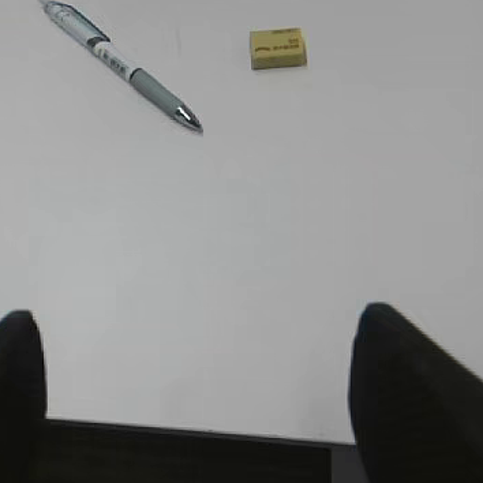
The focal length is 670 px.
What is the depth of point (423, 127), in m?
0.39
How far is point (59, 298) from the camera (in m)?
0.35
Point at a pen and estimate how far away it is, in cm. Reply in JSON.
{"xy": [64, 15], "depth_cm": 42.8}
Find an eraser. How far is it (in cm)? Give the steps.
Pixel: (280, 47)
Endpoints: (250, 50), (304, 46)
Span in the image = √((304 − 250)² + (50 − 46)²) = 54 px
Real span ≈ 3.3 cm
Depth = focal length × real span / span in the image = 670 × 3.3 / 54 = 40.9 cm
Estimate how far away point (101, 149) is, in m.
0.39
